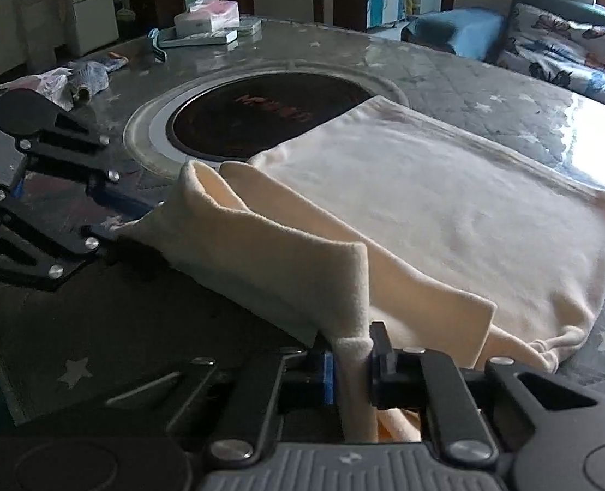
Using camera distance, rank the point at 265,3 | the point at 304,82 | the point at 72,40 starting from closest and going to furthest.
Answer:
the point at 304,82
the point at 265,3
the point at 72,40

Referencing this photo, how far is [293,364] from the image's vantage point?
0.321 ft

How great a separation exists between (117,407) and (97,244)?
0.168m

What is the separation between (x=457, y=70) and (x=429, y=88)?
0.103 metres

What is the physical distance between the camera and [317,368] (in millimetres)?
98

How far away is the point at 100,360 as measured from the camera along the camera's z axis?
0.670 ft

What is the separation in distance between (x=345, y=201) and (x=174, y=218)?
13.3 cm

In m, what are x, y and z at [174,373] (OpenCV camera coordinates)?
(-0.030, 0.029, 0.087)

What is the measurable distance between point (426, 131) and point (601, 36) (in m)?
1.698

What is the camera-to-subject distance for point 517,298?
0.664 feet

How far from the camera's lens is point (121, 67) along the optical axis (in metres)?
0.622

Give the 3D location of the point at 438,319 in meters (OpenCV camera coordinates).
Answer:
(0.062, 0.035, 0.177)

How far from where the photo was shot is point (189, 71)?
560 mm

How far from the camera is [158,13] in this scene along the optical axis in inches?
143.59

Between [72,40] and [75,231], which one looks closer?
[75,231]

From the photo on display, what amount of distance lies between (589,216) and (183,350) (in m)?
0.297

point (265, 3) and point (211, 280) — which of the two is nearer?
point (211, 280)

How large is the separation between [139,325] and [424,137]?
0.936 ft

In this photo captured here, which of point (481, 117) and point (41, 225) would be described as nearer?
point (41, 225)

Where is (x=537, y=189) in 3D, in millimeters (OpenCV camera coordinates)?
(187, -44, 281)

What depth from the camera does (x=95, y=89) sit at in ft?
1.718

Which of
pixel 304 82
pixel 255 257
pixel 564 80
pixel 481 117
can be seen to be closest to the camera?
pixel 255 257

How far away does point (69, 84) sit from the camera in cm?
47.8
